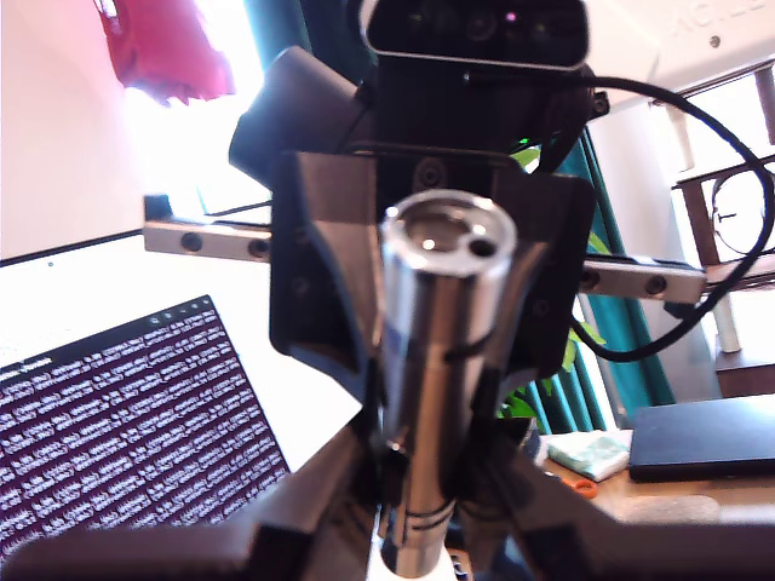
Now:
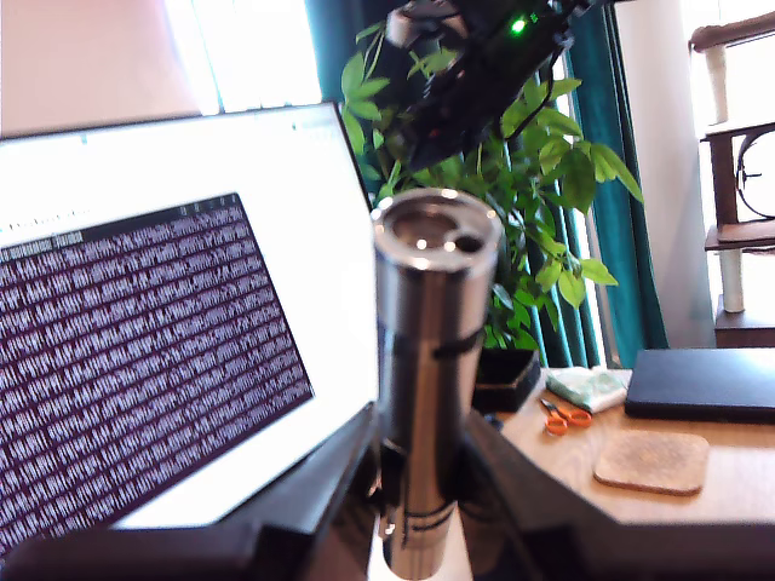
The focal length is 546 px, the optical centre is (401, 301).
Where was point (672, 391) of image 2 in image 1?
[674, 450]
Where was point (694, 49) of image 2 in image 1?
[654, 103]
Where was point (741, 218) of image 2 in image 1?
[723, 258]
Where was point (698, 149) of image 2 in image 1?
[670, 197]
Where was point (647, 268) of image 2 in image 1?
[638, 316]
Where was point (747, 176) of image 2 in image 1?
[722, 217]
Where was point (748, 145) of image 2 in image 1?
[719, 188]
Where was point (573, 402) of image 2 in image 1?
[576, 471]
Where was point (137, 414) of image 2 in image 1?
hidden
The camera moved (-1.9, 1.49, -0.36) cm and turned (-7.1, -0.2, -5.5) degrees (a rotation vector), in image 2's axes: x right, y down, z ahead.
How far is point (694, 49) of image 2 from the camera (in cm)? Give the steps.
Match in image 1: (654, 103)
Lens distortion: small
Corrected for the turn = (654, 103) rotated by (7.1, 0.2, 5.5) degrees = (692, 49)
Parallax in x = 692 - 694 = -2 px, too small to triangulate
Depth by eye: about 219.4 cm
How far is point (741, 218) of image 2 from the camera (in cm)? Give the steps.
Match in image 1: (723, 258)
Lens distortion: small
Corrected for the turn = (723, 258) rotated by (7.1, 0.2, 5.5) degrees = (736, 221)
Parallax in x = 736 - 741 = -5 px, too small to triangulate
Depth by eye: about 231.8 cm
